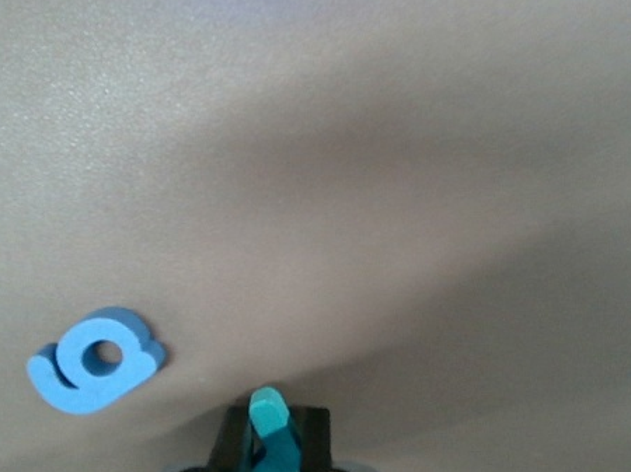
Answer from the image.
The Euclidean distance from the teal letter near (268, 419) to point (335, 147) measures 3.0 inches.
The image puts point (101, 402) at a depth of 5.9 inches.
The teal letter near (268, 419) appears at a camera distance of 5.9 inches.
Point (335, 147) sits 5.8 inches from the camera.
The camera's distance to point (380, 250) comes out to 6.0 inches.
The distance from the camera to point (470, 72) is 5.7 inches.
